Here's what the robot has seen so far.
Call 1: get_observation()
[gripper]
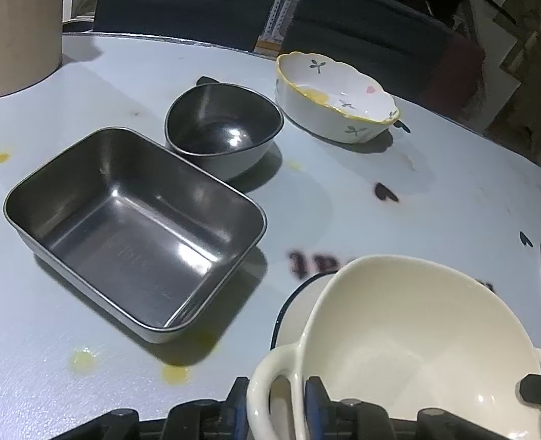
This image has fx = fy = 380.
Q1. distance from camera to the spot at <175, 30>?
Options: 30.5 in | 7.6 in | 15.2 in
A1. 30.5 in

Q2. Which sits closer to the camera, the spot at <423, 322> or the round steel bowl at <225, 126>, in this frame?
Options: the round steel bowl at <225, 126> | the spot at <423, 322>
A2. the spot at <423, 322>

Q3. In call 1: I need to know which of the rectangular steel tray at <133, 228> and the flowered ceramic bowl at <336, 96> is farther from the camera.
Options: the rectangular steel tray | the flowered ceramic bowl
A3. the flowered ceramic bowl

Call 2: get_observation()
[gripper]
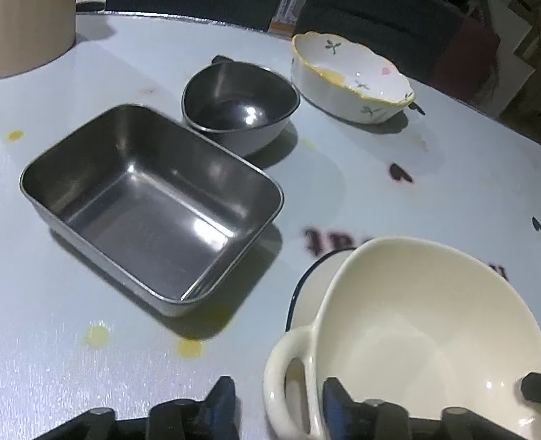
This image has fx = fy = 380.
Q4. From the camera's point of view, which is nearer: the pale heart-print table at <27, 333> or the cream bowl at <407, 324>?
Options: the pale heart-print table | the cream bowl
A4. the pale heart-print table

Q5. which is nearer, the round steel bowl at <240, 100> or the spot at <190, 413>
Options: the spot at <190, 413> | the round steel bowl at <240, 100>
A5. the spot at <190, 413>

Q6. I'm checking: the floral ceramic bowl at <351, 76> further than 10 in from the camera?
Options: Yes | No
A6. Yes

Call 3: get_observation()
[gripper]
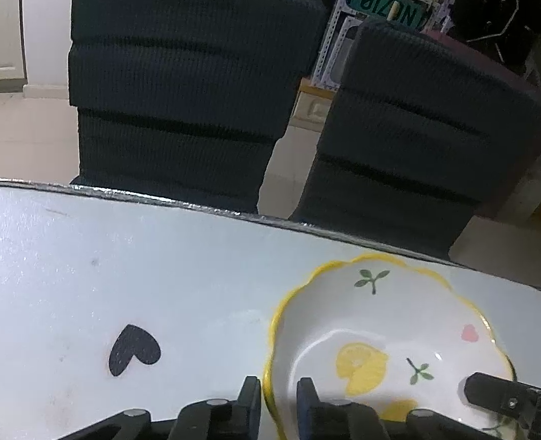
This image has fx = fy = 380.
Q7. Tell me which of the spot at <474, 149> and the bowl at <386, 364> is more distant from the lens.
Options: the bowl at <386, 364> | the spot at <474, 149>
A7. the spot at <474, 149>

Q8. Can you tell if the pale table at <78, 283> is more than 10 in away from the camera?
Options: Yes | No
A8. No

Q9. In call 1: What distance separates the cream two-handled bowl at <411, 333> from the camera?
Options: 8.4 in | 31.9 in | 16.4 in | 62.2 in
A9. 8.4 in

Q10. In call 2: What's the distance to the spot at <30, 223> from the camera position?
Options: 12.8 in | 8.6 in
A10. 8.6 in

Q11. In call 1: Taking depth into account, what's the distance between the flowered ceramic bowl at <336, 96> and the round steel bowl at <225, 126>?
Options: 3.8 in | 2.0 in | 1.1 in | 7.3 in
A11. 7.3 in

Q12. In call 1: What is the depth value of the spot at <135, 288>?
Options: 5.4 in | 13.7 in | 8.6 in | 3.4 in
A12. 8.6 in

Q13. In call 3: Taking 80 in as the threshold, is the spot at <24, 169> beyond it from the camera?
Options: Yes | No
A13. No

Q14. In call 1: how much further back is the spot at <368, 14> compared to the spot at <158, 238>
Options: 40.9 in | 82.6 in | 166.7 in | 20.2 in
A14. 20.2 in

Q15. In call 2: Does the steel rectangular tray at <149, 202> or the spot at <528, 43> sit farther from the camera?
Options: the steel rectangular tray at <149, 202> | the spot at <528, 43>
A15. the spot at <528, 43>

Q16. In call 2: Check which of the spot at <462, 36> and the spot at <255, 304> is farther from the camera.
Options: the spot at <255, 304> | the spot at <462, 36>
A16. the spot at <462, 36>

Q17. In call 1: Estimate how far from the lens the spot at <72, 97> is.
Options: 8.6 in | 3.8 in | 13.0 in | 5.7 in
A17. 13.0 in

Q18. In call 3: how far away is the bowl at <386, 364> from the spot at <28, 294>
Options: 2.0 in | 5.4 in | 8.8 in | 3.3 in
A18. 8.8 in

